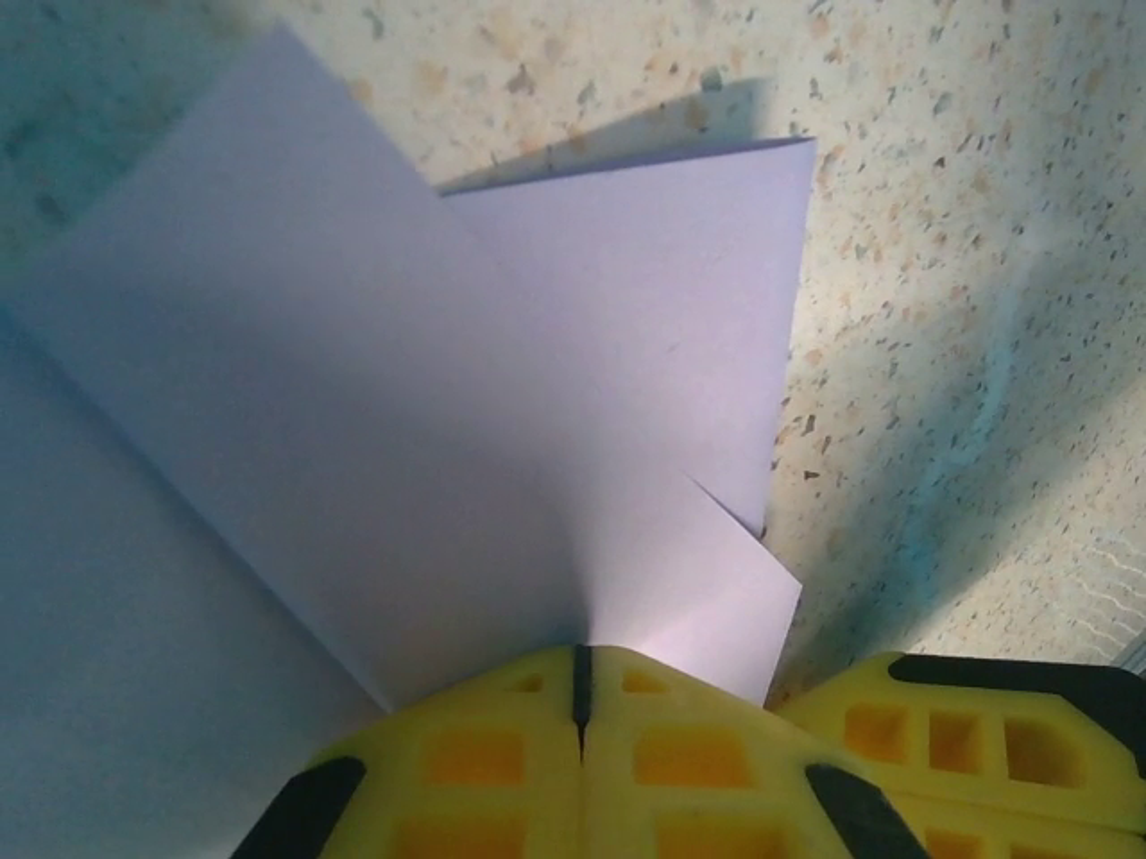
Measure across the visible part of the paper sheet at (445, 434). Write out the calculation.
Actual span ≈ 3.9 cm
Endpoints: (281, 596), (576, 306)
Span in the image = √((576 - 281)² + (596 - 306)²) = 414 px
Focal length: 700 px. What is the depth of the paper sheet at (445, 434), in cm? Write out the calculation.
Depth = focal length · actual span / span in the image = 700 · 3.9 / 414 = 6.6 cm
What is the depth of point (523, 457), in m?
0.07
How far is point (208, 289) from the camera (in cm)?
5.1
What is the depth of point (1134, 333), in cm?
17.2
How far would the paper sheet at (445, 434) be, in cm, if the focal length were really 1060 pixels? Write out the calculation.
Depth = focal length · actual span / span in the image = 1060 · 3.9 / 414 = 10.0 cm
